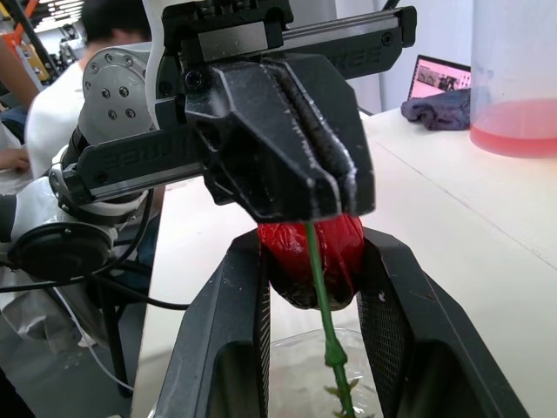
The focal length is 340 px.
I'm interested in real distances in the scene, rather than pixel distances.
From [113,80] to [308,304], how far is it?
169mm

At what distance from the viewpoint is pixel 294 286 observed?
3.08 inches

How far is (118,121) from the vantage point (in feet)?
0.630

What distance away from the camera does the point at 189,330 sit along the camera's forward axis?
0.202 ft

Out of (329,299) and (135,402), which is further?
(135,402)

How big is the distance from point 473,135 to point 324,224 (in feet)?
1.840

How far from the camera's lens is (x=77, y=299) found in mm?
1023

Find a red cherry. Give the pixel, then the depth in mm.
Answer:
(309,252), 74 mm

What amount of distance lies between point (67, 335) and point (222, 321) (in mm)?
1275

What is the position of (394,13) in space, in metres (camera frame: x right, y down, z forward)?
(0.037, -0.061, 0.106)

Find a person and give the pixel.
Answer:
(105, 35)

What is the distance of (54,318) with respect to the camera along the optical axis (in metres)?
1.034

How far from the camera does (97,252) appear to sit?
0.866ft

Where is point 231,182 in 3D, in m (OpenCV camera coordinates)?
(-0.010, -0.005, 0.070)

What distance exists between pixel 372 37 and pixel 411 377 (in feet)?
0.310

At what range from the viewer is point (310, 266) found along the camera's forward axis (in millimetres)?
76

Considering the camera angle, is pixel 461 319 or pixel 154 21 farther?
pixel 154 21

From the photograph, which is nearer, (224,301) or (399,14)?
(224,301)

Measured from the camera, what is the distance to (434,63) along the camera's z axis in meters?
0.927
